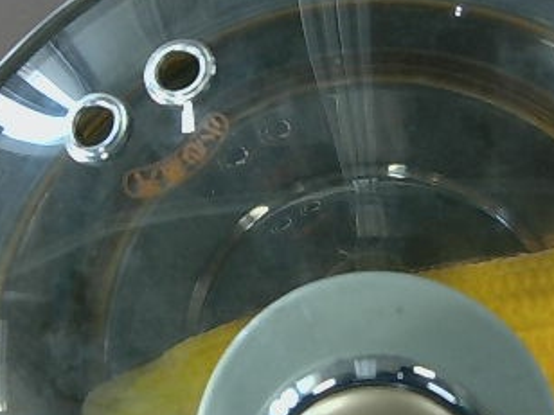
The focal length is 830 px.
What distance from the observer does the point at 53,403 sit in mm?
227

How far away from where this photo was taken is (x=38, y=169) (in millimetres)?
214

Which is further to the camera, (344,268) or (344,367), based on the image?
(344,268)

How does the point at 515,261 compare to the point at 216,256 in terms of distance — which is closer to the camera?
the point at 515,261

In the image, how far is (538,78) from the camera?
8.28 inches

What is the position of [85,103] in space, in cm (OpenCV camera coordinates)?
(-4.8, -2.6, 21.2)

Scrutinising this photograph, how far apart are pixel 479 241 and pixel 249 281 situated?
0.071 meters

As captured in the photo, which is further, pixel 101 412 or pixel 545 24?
pixel 101 412

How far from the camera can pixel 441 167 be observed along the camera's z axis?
23.7 cm

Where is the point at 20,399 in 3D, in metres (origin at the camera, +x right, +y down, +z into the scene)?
(-0.067, 0.050, 0.222)

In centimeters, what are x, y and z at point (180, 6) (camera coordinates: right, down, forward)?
(-2.4, -5.0, 20.5)

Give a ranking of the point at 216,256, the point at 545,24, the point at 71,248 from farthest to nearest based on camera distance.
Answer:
the point at 216,256 → the point at 71,248 → the point at 545,24

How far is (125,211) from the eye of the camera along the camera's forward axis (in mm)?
230

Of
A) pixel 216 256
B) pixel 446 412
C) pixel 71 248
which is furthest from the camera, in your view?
pixel 216 256

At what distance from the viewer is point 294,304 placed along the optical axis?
0.529 feet

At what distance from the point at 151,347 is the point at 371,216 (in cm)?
7.5

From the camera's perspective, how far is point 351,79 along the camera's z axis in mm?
221

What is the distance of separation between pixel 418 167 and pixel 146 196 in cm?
7.7

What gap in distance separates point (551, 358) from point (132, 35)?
0.133 m

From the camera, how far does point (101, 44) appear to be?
8.12 inches

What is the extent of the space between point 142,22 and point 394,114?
7.2 cm

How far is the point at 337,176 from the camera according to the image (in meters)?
0.243

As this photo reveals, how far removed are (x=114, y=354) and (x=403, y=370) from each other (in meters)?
0.121
